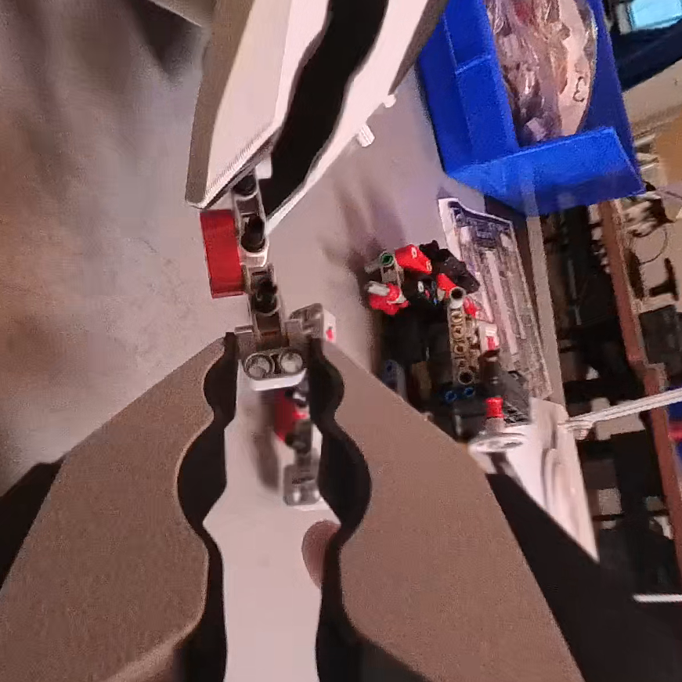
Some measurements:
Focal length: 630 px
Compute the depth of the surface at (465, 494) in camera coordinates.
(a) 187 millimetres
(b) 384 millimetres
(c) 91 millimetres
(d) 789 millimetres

c

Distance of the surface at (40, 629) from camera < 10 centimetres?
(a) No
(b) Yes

b

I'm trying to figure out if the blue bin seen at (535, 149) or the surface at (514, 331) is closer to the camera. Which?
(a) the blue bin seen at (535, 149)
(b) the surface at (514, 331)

a

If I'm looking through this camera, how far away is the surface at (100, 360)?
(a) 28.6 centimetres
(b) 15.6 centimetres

b

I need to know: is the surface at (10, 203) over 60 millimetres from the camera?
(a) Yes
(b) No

a

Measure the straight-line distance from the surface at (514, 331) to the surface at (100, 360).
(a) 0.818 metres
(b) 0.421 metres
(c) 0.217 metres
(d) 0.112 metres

b

